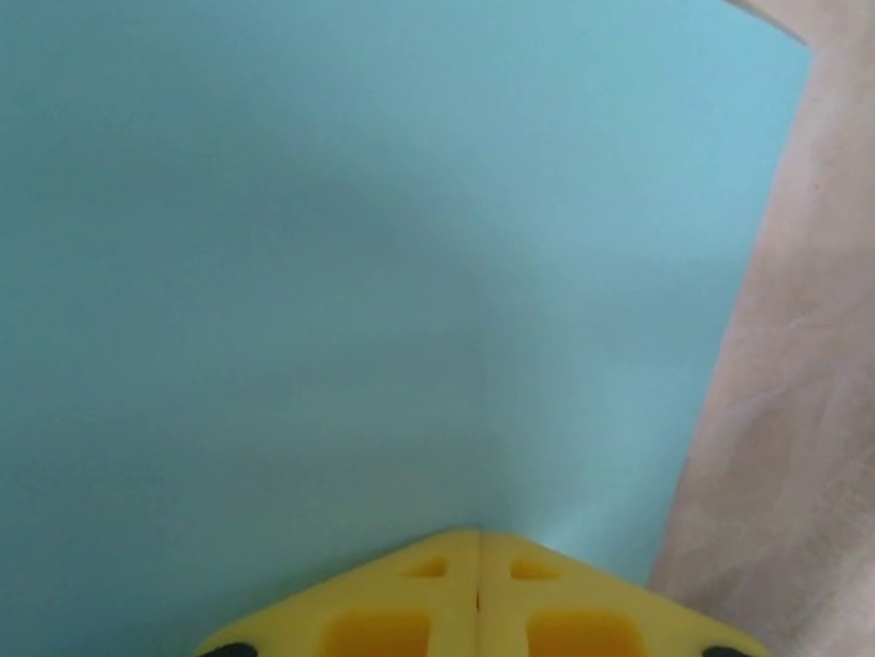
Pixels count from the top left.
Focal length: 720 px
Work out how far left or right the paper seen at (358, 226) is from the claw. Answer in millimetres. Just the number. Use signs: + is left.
+12
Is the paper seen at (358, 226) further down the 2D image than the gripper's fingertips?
no
